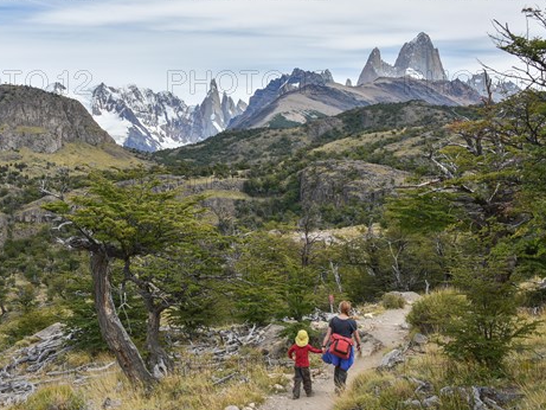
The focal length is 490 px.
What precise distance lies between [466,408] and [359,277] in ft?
77.2

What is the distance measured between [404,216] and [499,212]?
2.95 metres

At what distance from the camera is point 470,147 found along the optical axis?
17084 mm

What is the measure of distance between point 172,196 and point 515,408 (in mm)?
10902

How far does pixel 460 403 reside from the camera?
7.04 meters

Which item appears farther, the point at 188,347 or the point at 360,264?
the point at 360,264

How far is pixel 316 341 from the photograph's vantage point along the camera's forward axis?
15.5m

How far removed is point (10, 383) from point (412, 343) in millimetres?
13310

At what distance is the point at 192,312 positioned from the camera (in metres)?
17.8

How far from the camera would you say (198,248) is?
47.0 feet

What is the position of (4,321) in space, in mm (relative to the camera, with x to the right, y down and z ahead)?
(-28471, 12374, 52104)

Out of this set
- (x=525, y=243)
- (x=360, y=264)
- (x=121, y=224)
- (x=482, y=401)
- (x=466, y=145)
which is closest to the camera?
(x=482, y=401)

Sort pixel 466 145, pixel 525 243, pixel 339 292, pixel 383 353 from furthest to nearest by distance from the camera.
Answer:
1. pixel 339 292
2. pixel 466 145
3. pixel 383 353
4. pixel 525 243

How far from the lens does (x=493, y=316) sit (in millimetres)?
7530

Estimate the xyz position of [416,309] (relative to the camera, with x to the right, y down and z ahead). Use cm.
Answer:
(475, 348, 1601)

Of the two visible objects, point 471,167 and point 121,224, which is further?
point 471,167

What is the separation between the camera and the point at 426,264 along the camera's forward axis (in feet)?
97.2

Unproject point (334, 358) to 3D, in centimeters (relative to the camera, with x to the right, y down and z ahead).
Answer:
(127, 318, 1003)

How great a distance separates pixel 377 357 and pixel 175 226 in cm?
692

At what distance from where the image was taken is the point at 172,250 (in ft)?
46.6

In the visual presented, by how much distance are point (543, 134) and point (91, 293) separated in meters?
15.2

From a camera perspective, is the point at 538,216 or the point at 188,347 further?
the point at 188,347

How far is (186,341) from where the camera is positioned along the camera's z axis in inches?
770
